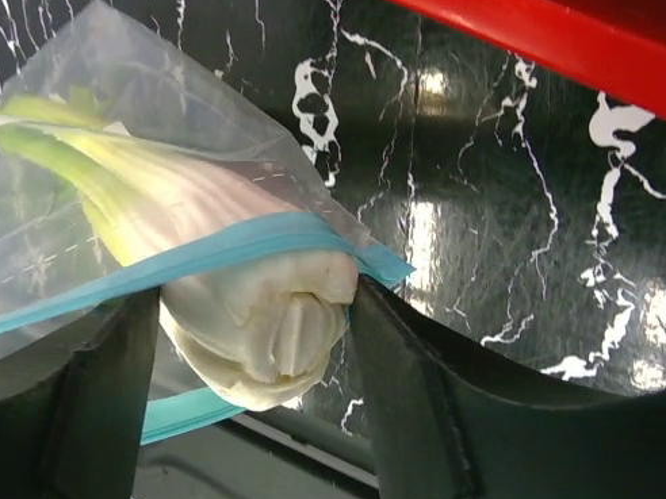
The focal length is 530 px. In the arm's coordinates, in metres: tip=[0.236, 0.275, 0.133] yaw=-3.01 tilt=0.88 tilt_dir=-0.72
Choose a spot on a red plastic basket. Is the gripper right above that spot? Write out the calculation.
Red plastic basket: at (611, 33)
Where the gripper would land: (253, 287)
Gap right in the picture ≈ 0.073 m
Gap up in the picture ≈ 0.066 m
Picture right, in the arm's axes = (cos(yaw), sin(yaw)) = (cos(-3.01), sin(-3.01)) = (-0.991, -0.131)
Picture up, in the arm's axes = (-sin(yaw), cos(yaw)) = (0.131, -0.991)
Move = gap right × picture right + gap up × picture up = 0.073 × (-0.991, -0.131) + 0.066 × (0.131, -0.991) = (-0.064, -0.075) m
Target = tip + move = (0.236, 0.275) + (-0.064, -0.075) = (0.172, 0.200) m
Length of the move = √((-0.064)² + (-0.075)²) = 0.099 m
Lined up (within 0.02 m)? 0.099 ≥ 0.02, so no
